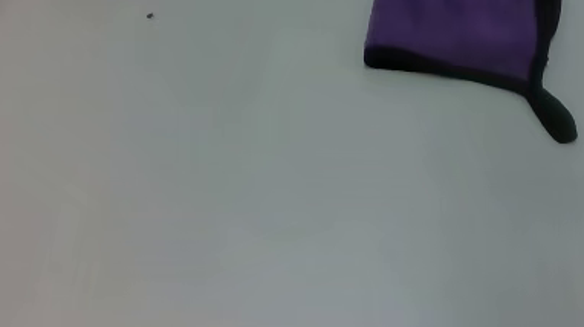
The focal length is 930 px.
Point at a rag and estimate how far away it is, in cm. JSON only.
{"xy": [457, 3], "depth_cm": 58.4}
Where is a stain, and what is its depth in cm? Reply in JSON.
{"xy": [150, 16], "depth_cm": 59.1}
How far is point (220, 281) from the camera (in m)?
0.491
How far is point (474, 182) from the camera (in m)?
0.526
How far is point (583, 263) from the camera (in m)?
0.499
